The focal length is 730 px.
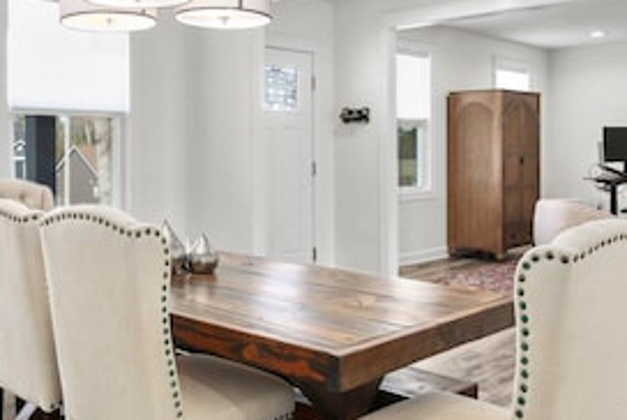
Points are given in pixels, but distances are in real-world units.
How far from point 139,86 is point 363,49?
225 centimetres

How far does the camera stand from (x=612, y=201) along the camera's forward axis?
351 inches

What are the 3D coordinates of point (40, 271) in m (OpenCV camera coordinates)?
(-0.87, 0.19, 2.27)

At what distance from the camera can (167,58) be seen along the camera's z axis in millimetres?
5175

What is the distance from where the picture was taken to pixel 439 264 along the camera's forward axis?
7.83m

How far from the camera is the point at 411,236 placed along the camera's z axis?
781 cm

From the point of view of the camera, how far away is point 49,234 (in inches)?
79.6

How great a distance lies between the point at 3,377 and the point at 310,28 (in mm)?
4543

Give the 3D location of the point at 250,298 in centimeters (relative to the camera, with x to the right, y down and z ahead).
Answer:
(-22, 29, 244)

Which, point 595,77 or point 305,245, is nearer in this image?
point 305,245

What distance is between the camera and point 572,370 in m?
1.58

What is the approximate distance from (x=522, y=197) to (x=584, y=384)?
6.84 metres

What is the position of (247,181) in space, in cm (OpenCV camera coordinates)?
(-50, -22, 536)

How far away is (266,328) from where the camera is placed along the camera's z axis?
6.70 ft

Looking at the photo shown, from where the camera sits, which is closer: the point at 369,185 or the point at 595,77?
the point at 369,185

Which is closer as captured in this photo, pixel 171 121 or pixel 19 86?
pixel 19 86

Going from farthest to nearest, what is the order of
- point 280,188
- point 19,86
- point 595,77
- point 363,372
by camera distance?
1. point 595,77
2. point 280,188
3. point 19,86
4. point 363,372

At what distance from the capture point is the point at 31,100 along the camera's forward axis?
4449mm

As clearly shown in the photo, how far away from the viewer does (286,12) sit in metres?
6.13

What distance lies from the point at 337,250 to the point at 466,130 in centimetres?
225

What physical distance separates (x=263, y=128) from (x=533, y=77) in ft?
17.6

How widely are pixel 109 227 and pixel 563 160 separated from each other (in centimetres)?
907

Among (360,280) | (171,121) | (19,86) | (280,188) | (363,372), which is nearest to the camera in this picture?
(363,372)
